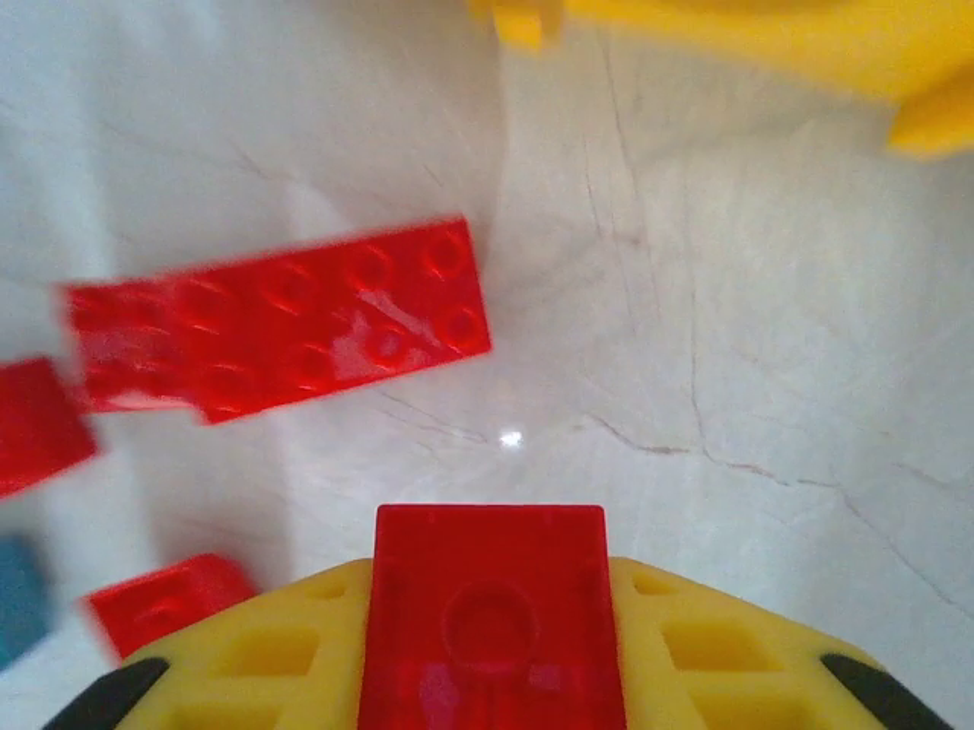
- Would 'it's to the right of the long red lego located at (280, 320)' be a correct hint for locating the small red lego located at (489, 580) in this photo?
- yes
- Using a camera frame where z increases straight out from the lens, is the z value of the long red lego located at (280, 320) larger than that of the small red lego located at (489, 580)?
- yes
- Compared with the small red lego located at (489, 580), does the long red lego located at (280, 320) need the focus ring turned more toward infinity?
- yes
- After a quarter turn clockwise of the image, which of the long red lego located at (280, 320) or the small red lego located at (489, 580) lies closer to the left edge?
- the small red lego
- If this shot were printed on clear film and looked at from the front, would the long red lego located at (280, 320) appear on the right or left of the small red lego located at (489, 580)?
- left
